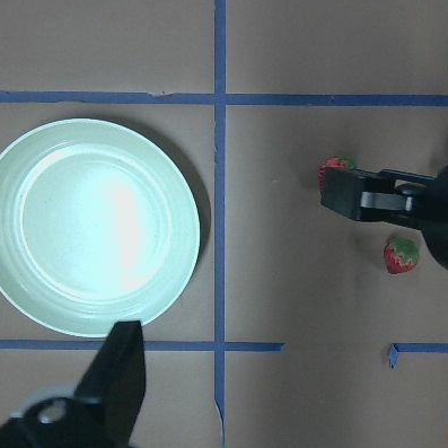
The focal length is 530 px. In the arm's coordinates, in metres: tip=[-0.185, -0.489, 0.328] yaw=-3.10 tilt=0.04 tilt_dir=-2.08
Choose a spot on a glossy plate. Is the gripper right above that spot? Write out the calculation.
Glossy plate: at (18, 278)
Spot straight below the gripper: (276, 187)
Gap right in the image ≈ -0.241 m
Gap up in the image ≈ -0.080 m
Image right, in the arm's axes = (cos(yaw), sin(yaw)) = (cos(-3.10), sin(-3.10)) = (-0.999, -0.042)
Image up, in the arm's axes = (-sin(yaw), cos(yaw)) = (0.042, -0.999)
Move = gap right × image right + gap up × image up = -0.241 × (-0.999, -0.042) + (-0.080) × (0.042, -0.999) = (0.237, 0.090) m
Target = tip + move = (-0.185, -0.489) + (0.237, 0.090) = (0.052, -0.399) m
Length of the move = √(0.237² + 0.090²) = 0.254 m
Lined up (within 0.02 m)? 0.254 ≥ 0.02, so no
